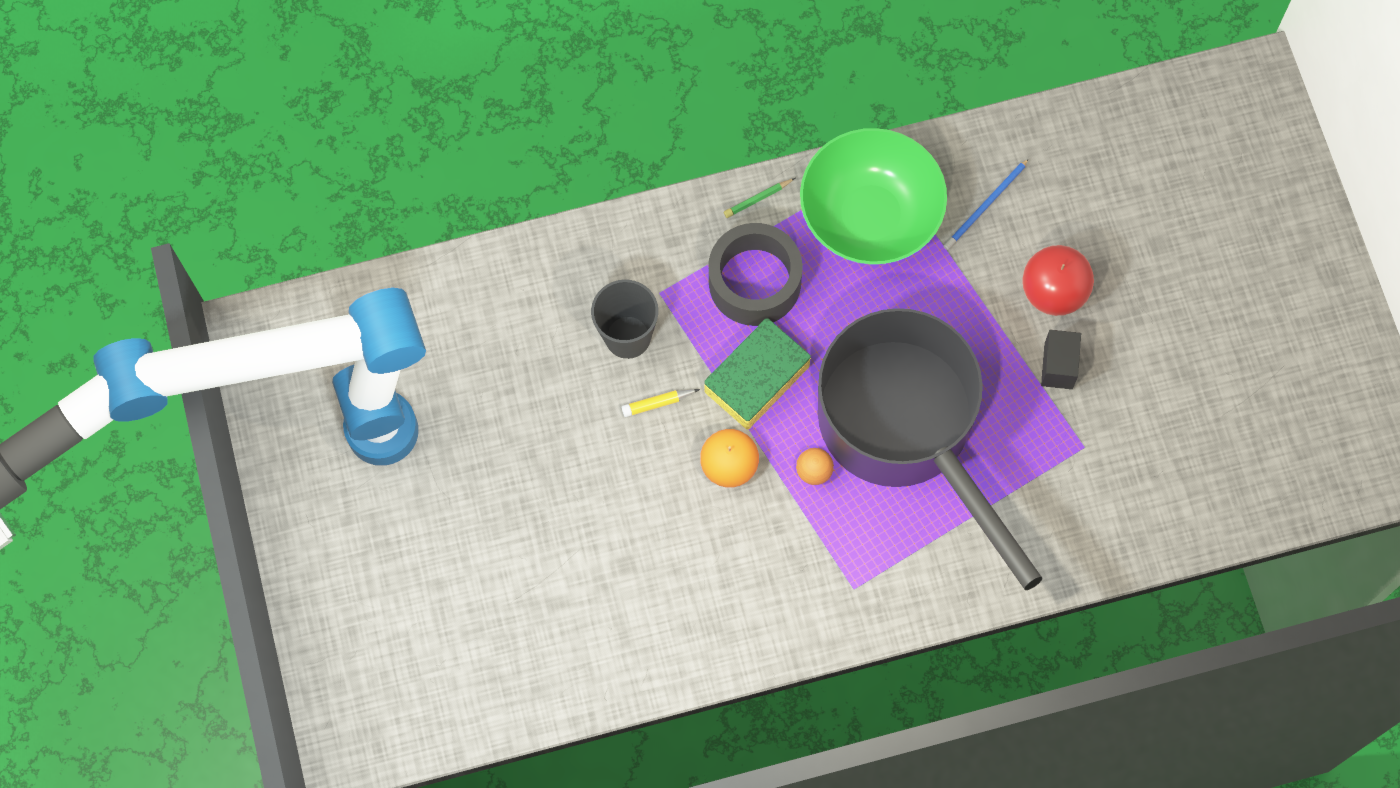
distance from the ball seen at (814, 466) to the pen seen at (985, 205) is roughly 0.4 meters
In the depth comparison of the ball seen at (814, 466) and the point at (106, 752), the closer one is the ball seen at (814, 466).
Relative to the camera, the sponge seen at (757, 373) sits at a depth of 2.6 meters.
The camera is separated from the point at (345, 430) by 2.6 meters.
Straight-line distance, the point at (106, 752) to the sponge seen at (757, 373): 1.3 meters.
